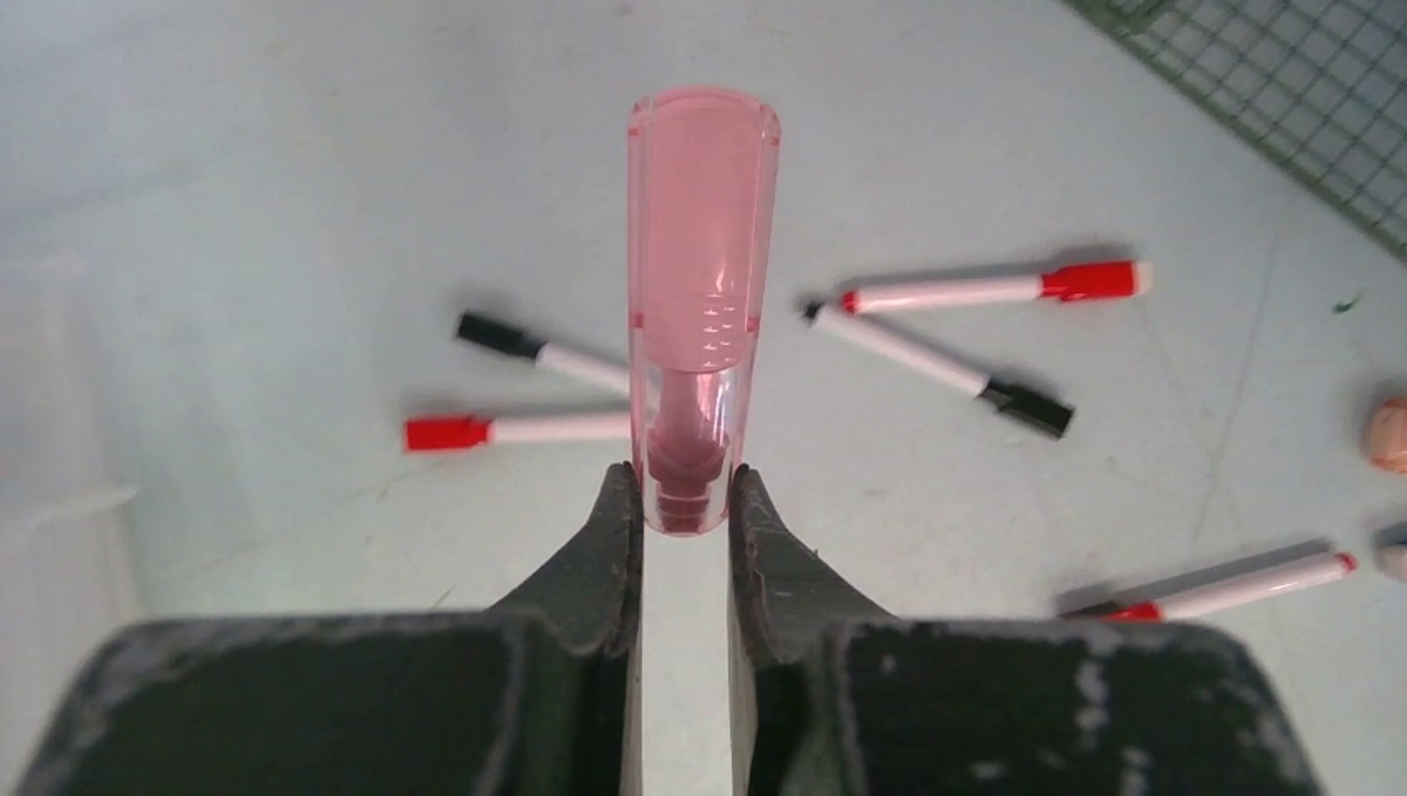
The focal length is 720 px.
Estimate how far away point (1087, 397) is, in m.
0.267
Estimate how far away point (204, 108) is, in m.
0.288
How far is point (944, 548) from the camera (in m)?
0.270
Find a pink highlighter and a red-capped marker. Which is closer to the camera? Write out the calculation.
Pink highlighter: at (705, 133), depth ≈ 11.0 cm
Red-capped marker: at (1120, 277), depth ≈ 25.5 cm
Comparison: 11.0 < 25.5
Closer: pink highlighter
